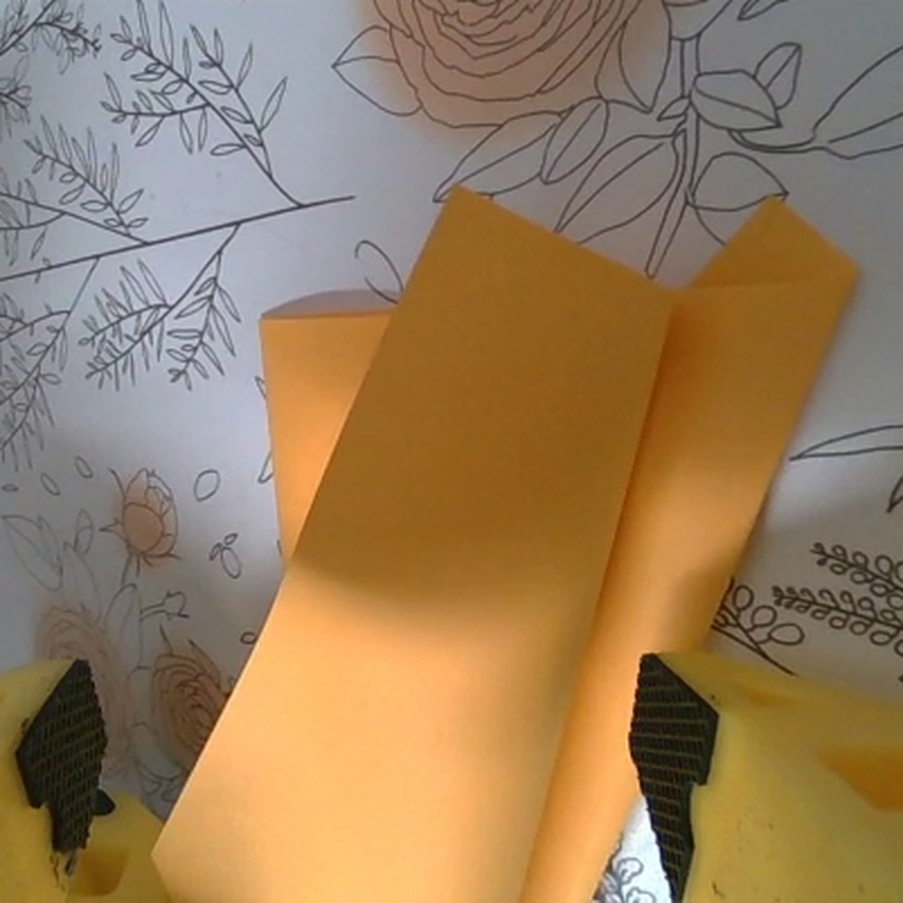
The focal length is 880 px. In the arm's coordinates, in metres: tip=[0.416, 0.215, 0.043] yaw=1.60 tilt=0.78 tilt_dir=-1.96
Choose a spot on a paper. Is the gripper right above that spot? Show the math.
Paper: at (437, 593)
Going straight down, the gripper lands at: (401, 677)
Error right in the picture ≈ 0.003 m
Error up in the picture ≈ 0.010 m
Picture right, in the arm's axes = (cos(yaw), sin(yaw)) = (cos(1.60), sin(1.60)) = (-0.029, 1.000)
Picture up, in the arm's axes = (-sin(yaw), cos(yaw)) = (-1.000, -0.029)
Move = error right × picture right + error up × picture up = 0.003 × (-0.029, 1.000) + 0.010 × (-1.000, -0.029) = (-0.010, 0.003) m
Goal = tip + move = (0.416, 0.215) + (-0.010, 0.003) = (0.406, 0.218) m
Distance to move = √((-0.010)² + 0.003²) = 0.010 m
Lined up (within 0.02 m)? 0.010 < 0.02, so yes
